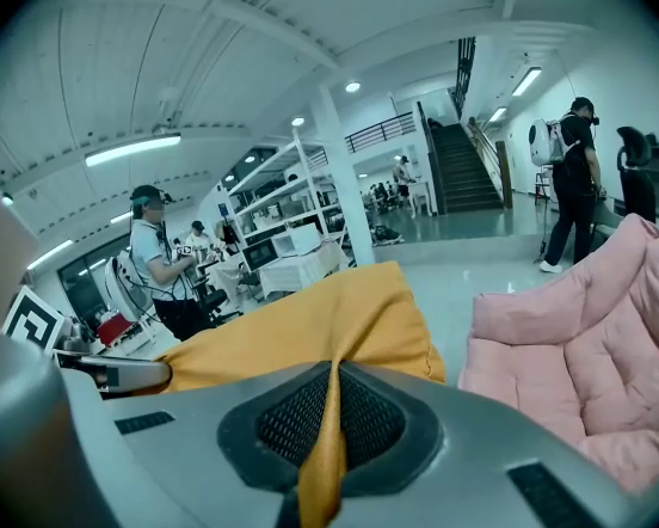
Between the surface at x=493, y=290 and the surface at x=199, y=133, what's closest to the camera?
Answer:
surface at x=493, y=290
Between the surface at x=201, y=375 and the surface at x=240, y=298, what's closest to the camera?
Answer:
surface at x=201, y=375
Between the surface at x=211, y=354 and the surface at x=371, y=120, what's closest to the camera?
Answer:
surface at x=211, y=354
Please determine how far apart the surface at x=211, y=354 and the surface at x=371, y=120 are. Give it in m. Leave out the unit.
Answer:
8.18
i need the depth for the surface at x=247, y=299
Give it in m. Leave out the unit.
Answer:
2.83
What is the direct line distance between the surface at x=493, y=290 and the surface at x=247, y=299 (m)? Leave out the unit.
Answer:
3.25
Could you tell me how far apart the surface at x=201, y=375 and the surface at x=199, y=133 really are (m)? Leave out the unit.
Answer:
3.37
